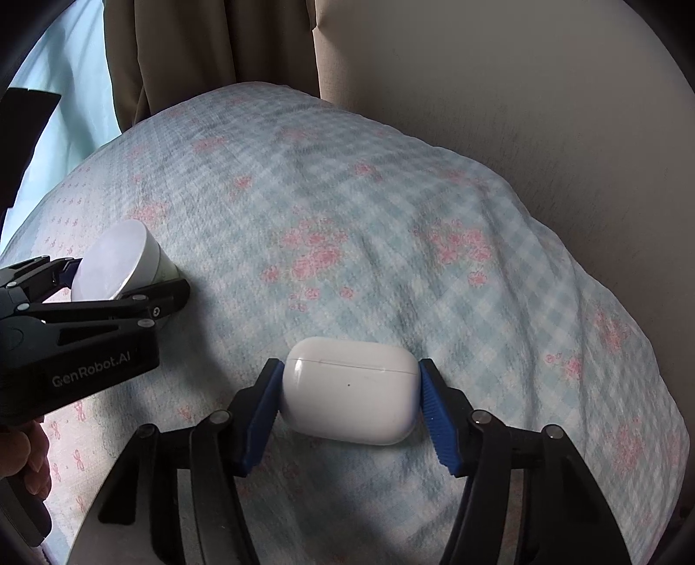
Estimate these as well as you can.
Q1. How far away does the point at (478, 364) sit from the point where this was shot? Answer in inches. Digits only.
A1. 4.7

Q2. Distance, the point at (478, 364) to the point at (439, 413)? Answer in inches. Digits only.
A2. 2.1

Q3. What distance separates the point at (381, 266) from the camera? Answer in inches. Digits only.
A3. 5.8

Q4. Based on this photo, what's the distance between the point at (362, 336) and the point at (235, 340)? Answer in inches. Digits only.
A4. 2.6

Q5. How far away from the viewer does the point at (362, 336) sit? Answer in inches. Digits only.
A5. 5.1

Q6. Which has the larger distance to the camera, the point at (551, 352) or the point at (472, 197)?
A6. point at (472, 197)

